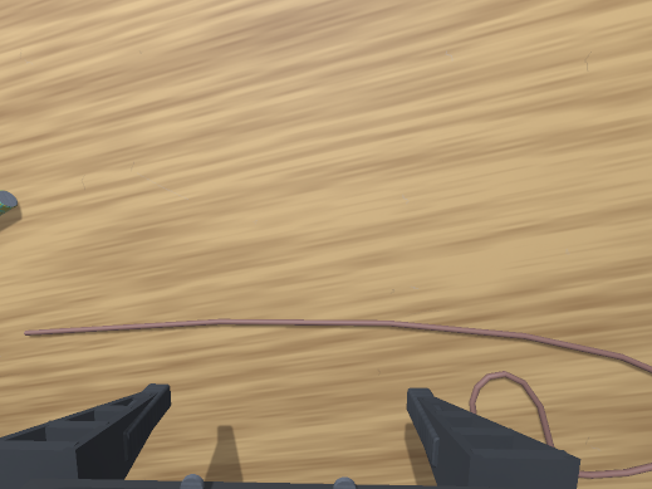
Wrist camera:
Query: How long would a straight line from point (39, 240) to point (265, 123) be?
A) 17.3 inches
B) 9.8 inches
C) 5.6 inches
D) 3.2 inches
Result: C
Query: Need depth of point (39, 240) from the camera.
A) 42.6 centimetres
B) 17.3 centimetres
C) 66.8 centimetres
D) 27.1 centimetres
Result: B
